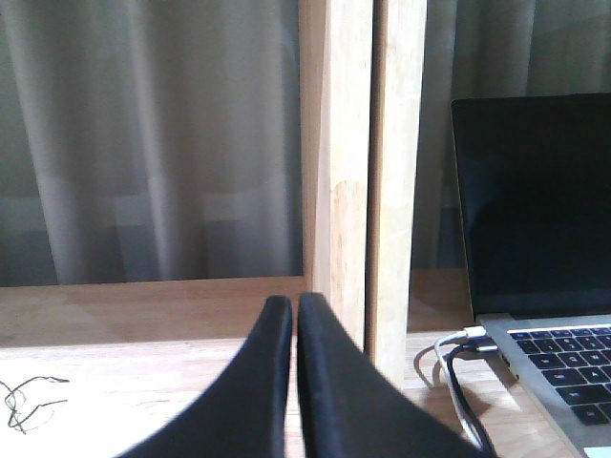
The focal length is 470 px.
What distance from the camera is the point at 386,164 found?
0.231 m

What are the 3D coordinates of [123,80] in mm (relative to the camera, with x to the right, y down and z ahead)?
(-197, -149, 554)

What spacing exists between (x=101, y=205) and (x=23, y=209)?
0.095 meters

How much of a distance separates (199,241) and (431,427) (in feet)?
1.868

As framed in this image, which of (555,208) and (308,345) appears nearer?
(308,345)

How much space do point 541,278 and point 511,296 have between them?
0.035m

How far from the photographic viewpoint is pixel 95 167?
1.909 feet

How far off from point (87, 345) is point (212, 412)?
0.421 metres

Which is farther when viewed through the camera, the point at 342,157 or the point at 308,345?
the point at 342,157

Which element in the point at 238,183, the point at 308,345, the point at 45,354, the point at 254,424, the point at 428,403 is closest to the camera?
the point at 254,424

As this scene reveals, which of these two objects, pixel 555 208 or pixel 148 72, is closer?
pixel 555 208

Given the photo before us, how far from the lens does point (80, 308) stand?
19.88 inches

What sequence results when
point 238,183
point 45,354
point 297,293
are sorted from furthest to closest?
point 238,183, point 297,293, point 45,354

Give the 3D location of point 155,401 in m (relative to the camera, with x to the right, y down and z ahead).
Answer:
(-0.106, 0.147, 0.365)

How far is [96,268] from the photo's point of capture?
0.614m

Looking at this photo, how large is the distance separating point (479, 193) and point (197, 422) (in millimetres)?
447

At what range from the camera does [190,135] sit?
22.79 inches

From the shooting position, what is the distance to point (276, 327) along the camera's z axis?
3.84 inches

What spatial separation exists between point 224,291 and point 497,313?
11.09 inches

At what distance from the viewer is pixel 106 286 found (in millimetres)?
559

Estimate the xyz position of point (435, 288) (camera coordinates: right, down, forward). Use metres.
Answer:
(0.160, 0.090, 0.535)

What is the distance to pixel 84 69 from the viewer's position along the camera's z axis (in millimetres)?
546

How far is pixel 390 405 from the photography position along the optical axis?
7.1cm
